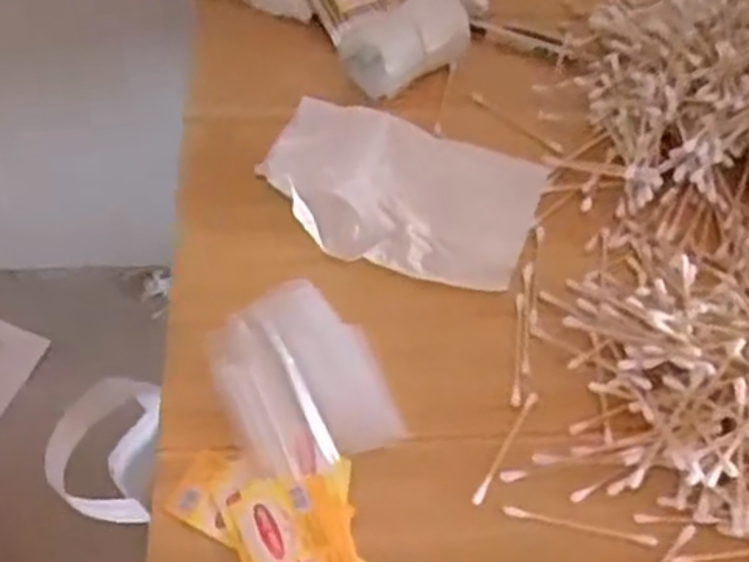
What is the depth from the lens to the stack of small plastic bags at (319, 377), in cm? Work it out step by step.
Edge pixels: (258, 299), (337, 460)
Physical span across the view ≈ 10.0 cm
Apparent span = √((337 - 258)² + (460 - 299)²) = 179 px
Focal length ≈ 950 px
Depth = focal length · physical span / apparent span = 950 · 10.0 / 179 = 53.1 cm
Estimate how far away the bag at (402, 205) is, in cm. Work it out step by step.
Edge pixels: (267, 153), (525, 240)
Physical span across the view ≈ 17.3 cm
Apparent span = √((525 - 267)² + (240 - 153)²) = 272 px
Depth = focal length · physical span / apparent span = 950 · 17.3 / 272 = 60.4 cm
